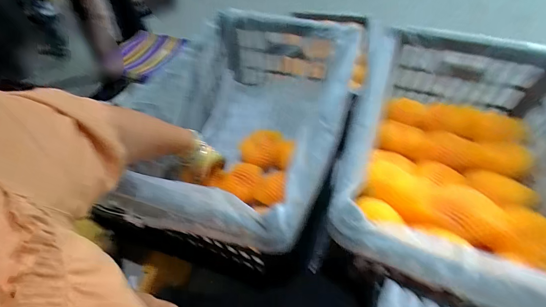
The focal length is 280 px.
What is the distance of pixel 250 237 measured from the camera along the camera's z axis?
1.177 ft

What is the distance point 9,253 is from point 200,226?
22.1 cm

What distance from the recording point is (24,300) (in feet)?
0.556

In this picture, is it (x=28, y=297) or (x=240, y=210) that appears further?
(x=240, y=210)

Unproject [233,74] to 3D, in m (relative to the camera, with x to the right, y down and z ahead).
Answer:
(-0.118, -0.234, 0.833)

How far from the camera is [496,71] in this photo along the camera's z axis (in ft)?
1.986

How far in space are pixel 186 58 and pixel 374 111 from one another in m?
0.440

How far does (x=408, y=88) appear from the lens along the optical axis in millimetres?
691

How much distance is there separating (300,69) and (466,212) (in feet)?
1.668

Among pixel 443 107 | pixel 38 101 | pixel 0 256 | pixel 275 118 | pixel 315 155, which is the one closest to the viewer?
pixel 0 256

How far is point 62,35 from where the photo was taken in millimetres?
1802

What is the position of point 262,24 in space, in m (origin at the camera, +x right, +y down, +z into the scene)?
(-0.030, -0.349, 0.761)

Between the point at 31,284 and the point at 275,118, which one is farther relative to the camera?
the point at 275,118

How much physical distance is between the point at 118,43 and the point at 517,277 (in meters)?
1.314

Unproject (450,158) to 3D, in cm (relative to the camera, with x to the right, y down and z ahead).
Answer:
(38.1, 1.2, 60.8)

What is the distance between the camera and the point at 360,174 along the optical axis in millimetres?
378

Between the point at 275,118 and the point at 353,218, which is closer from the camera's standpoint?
the point at 353,218

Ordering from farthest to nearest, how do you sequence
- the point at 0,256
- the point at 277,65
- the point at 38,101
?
the point at 277,65 → the point at 38,101 → the point at 0,256

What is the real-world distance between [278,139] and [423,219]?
0.359m

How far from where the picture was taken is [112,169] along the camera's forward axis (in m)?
0.333

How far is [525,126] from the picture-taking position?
0.601 meters

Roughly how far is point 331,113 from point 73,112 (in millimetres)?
375

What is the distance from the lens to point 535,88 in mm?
589
